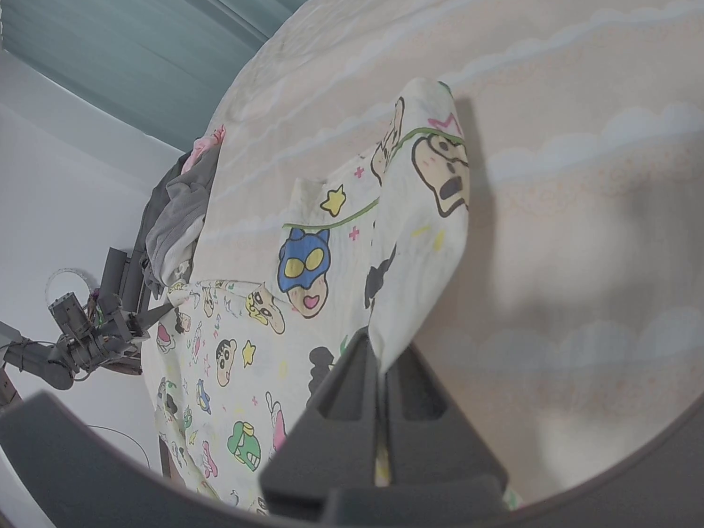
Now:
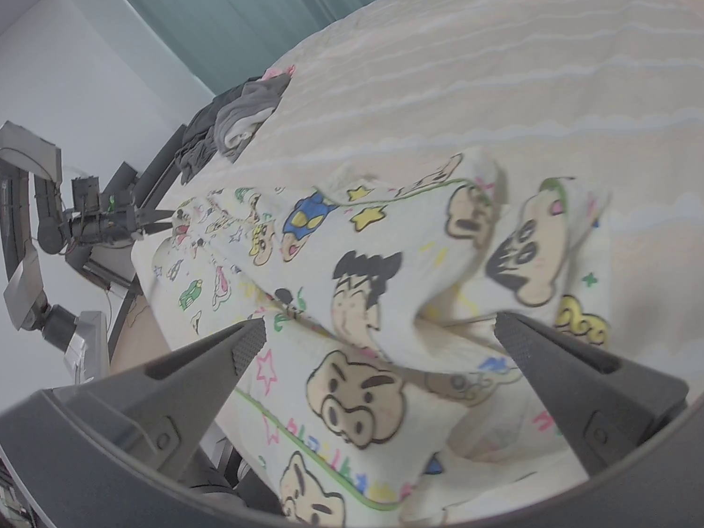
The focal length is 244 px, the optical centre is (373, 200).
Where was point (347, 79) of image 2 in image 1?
[257, 195]
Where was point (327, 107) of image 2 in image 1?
[238, 272]
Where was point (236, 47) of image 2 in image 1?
[180, 97]
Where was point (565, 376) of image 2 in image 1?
on the gripper
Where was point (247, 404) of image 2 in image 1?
out of view
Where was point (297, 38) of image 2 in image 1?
[236, 68]
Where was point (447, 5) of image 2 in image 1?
[383, 2]
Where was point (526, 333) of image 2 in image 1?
on the gripper
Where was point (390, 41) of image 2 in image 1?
[306, 99]
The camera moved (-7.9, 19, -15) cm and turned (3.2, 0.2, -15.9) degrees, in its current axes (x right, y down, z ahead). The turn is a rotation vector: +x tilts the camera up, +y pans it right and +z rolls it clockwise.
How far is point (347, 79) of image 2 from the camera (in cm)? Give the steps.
Same point in image 1: (257, 195)
Lens distortion: too large to triangulate
Depth by eye: about 41.0 cm
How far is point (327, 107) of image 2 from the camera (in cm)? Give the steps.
Same point in image 1: (238, 272)
Lens distortion: too large to triangulate
Depth by eye: about 36.5 cm
